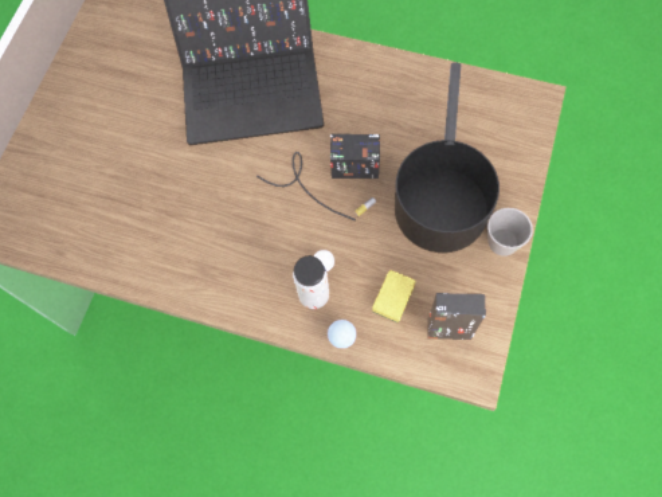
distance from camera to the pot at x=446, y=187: 149 centimetres
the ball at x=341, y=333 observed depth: 133 centimetres
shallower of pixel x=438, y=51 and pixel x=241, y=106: Pixel x=241, y=106
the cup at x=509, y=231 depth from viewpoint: 144 centimetres
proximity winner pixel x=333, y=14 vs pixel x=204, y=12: Pixel x=204, y=12
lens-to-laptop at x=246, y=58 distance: 161 centimetres
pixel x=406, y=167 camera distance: 142 centimetres
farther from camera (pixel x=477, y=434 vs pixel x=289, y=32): Pixel x=477, y=434
